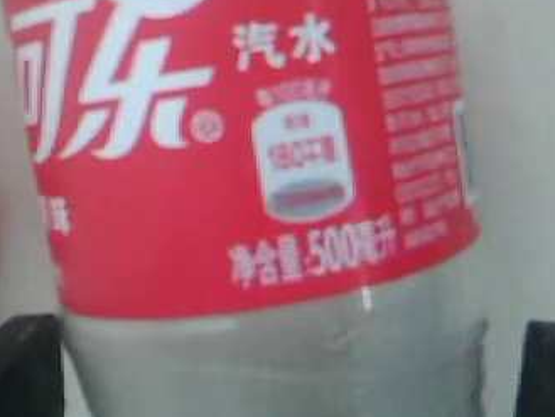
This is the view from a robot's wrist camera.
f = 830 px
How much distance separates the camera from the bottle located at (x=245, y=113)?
Around 0.086 meters.
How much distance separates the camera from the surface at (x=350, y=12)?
Around 0.086 meters.
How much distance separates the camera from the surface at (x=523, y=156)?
Around 0.147 meters.
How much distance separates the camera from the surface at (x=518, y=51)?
Around 0.144 meters.
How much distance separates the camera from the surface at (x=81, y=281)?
Around 0.097 meters.
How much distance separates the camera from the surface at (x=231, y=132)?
Around 0.086 meters.
